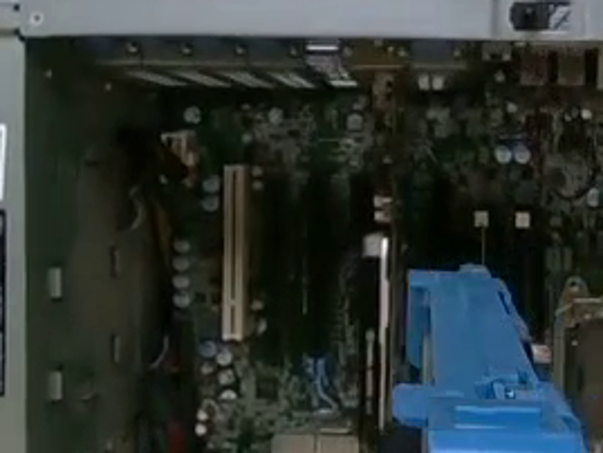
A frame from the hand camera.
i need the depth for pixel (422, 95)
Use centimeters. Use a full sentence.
The distance between the lens and pixel (422, 95) is 44.1 cm.
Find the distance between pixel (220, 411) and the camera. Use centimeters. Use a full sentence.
In camera coordinates, pixel (220, 411) has a depth of 46.6 cm.
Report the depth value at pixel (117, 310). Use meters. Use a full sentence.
Looking through the camera, pixel (117, 310) is about 0.408 m away.
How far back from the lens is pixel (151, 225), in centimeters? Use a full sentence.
The depth of pixel (151, 225) is 44.4 cm.
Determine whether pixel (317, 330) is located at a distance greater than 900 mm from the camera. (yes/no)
No
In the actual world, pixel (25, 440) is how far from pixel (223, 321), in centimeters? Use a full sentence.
Pixel (25, 440) and pixel (223, 321) are 14.2 cm apart.
